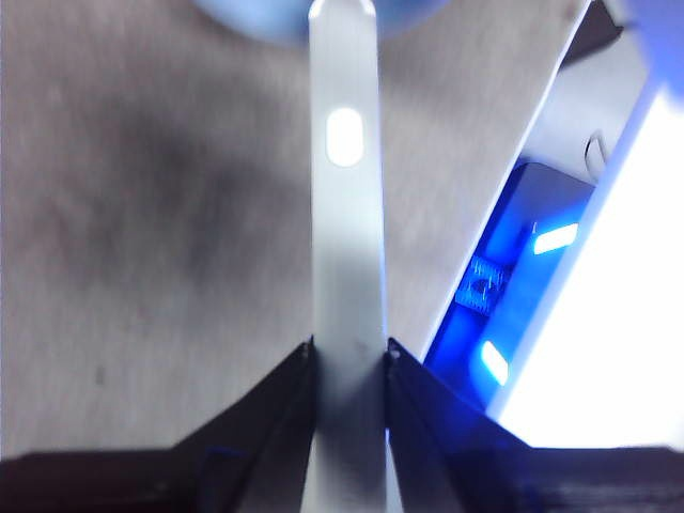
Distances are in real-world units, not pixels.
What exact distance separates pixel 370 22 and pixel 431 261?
6.00 inches

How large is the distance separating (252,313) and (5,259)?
137 mm

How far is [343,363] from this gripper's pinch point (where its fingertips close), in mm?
17

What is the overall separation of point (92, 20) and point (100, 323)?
0.163 metres

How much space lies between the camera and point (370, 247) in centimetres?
11.7

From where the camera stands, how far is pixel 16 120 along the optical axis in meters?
0.263

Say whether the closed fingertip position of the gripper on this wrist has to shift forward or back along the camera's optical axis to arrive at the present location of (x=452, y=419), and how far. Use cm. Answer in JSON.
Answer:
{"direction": "back", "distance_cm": 4.5}

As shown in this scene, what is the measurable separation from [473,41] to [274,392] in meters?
0.227

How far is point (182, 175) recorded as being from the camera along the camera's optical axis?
0.259 metres

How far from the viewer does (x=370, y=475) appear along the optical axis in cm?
11.4

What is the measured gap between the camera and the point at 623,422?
258mm

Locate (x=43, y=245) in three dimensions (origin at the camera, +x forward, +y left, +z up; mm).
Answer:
(261, 164, 6)

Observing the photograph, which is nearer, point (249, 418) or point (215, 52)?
point (249, 418)

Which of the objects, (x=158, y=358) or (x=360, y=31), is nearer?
(x=360, y=31)

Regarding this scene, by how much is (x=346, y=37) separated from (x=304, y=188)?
0.142 meters

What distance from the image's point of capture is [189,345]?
25.8cm

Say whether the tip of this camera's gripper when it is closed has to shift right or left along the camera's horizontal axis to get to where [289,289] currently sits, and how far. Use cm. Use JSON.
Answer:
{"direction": "left", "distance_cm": 3.2}

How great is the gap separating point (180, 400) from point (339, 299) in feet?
0.586

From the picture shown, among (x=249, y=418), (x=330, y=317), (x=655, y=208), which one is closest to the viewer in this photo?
(x=249, y=418)

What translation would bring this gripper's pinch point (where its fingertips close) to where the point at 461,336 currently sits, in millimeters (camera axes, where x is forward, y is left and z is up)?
(715, -194, -111)

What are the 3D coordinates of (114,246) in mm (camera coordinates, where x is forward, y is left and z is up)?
(259, 125, 6)

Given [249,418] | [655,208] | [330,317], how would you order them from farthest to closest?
1. [655,208]
2. [330,317]
3. [249,418]

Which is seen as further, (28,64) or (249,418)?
(28,64)

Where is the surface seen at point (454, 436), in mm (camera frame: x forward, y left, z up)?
(82, -18, -30)

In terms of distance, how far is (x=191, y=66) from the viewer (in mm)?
260

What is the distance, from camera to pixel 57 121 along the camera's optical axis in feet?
0.858

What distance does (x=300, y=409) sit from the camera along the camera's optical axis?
10.7 centimetres
